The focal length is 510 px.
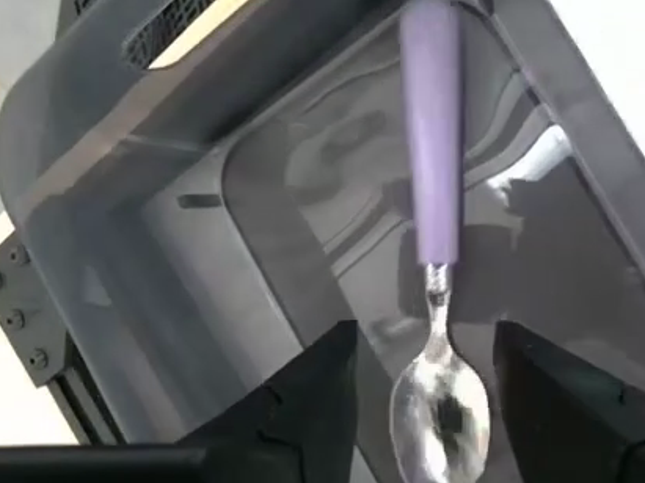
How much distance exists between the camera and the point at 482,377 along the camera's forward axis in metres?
0.188

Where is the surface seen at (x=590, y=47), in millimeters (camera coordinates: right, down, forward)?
(97, -71, 176)

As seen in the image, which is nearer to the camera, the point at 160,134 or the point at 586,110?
the point at 586,110

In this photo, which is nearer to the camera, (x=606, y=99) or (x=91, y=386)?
(x=606, y=99)

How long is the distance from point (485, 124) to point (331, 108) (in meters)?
0.063

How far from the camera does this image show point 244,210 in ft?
0.755

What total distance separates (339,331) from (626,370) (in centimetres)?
12.9

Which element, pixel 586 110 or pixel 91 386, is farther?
pixel 91 386

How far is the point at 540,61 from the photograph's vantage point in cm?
18.3

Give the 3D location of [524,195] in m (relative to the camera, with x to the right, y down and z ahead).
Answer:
(0.076, -0.017, 0.184)

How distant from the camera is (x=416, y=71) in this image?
0.599ft

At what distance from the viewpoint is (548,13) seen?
0.181 metres

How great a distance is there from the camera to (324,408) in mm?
70

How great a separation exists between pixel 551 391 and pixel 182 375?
0.599 ft

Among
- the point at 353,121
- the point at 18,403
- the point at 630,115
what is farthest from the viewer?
the point at 18,403

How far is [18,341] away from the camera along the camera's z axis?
254 millimetres

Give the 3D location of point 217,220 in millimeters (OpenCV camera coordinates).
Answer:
(-46, -9, 235)

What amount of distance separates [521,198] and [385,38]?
0.271 ft

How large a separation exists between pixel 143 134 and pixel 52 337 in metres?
0.107

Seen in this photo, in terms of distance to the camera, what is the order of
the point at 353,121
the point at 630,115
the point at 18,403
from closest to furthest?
the point at 630,115
the point at 353,121
the point at 18,403

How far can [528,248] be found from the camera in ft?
0.599

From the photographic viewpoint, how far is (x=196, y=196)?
0.239 m

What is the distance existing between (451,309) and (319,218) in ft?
0.218
